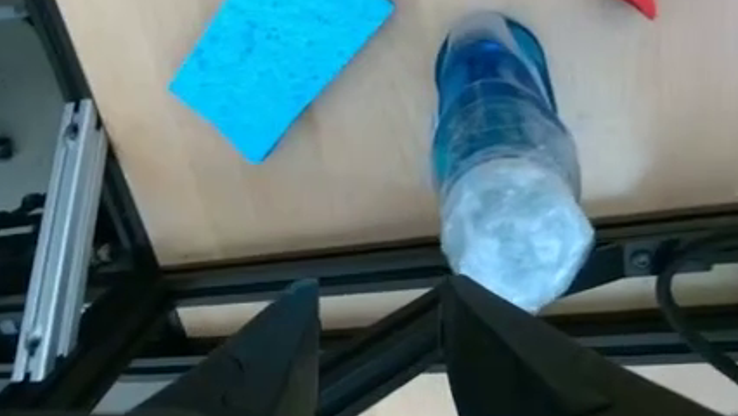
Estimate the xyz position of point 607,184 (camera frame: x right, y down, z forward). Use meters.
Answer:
(0.111, -0.011, 0.271)

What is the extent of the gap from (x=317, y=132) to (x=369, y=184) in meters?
0.038

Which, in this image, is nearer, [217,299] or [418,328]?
[418,328]

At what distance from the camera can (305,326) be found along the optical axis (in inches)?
3.21

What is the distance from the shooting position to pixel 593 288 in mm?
265

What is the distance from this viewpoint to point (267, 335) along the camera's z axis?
0.077 m

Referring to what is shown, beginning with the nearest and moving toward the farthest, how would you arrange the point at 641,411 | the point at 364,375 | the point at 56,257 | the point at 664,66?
the point at 641,411 < the point at 364,375 < the point at 664,66 < the point at 56,257

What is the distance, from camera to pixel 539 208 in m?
0.114

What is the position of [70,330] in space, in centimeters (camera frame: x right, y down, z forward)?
(-15.4, 6.3, 27.6)

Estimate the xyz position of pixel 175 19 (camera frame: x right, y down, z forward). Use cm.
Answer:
(-9.9, -9.6, 27.6)

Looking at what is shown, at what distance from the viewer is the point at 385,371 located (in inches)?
8.80

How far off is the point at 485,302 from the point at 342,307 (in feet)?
0.756

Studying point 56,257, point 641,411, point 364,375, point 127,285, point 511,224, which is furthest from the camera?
point 127,285

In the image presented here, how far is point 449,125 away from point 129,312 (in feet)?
0.767

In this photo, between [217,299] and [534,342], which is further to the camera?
[217,299]

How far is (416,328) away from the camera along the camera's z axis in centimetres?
23.3

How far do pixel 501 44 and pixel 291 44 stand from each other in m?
0.110

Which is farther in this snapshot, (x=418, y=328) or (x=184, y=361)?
(x=184, y=361)

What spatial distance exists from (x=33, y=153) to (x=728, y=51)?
120.0cm

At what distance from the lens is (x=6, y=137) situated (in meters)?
1.090

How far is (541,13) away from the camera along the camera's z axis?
9.70 inches

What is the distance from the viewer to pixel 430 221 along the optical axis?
0.296 meters

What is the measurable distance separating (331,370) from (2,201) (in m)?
1.235
